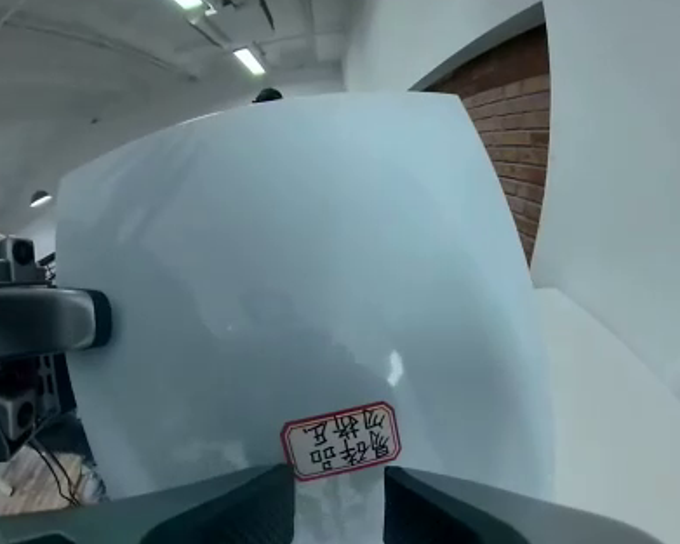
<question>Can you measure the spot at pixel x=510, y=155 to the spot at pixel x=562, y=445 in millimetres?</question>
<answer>1011mm</answer>
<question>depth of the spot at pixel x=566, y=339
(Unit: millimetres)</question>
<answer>330mm</answer>
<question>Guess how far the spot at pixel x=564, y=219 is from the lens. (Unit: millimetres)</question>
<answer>459mm</answer>
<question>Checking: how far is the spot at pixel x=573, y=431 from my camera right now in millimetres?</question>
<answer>192mm</answer>
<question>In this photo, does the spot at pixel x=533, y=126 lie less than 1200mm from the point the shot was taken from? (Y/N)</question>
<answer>Y</answer>
